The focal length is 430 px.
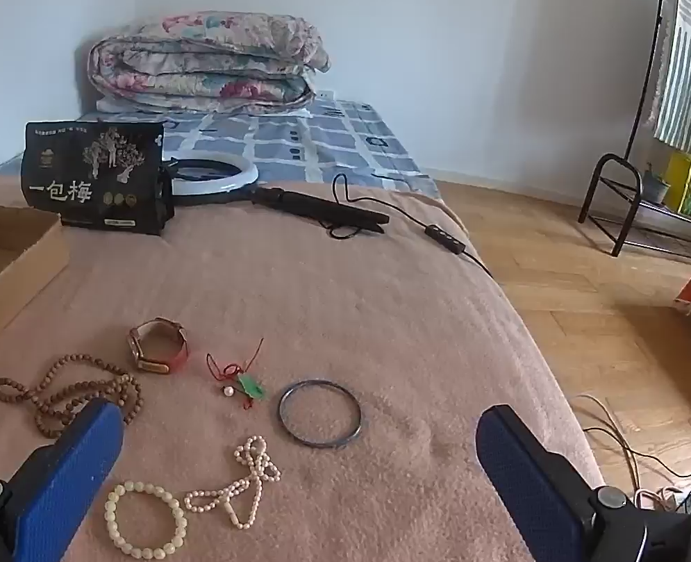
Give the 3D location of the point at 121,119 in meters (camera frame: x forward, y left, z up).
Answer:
(1.080, 0.655, 0.484)

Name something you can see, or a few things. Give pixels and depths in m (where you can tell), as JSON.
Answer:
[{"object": "white pearl necklace", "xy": [244, 486]}, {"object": "cream bead bracelet", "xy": [145, 521]}, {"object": "white ring light", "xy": [217, 174]}, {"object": "thin dark metal bangle", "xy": [321, 413]}, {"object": "red strap", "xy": [157, 347], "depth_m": 0.366}, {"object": "black printed pouch", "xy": [95, 187], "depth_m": 0.506}]

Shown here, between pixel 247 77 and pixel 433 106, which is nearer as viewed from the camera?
pixel 247 77

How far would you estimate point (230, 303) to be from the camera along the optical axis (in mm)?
445

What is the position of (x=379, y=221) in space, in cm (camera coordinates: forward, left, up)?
(63.3, -5.1, 8.7)

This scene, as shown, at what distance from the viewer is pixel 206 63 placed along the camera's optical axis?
3.667ft

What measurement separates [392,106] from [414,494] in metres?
1.697

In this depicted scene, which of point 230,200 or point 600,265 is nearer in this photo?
point 230,200

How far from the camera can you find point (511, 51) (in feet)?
5.279

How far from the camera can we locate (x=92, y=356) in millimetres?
339

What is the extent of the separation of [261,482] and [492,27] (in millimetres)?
1906

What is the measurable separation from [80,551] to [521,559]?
0.311m

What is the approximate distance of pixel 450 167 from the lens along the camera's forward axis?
1.900m

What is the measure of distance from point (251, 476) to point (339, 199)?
0.509m

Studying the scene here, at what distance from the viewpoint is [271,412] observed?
337 millimetres

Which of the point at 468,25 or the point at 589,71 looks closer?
the point at 468,25

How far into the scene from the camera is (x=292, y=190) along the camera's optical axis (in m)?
0.706

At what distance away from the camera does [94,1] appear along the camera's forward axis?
99.6 centimetres
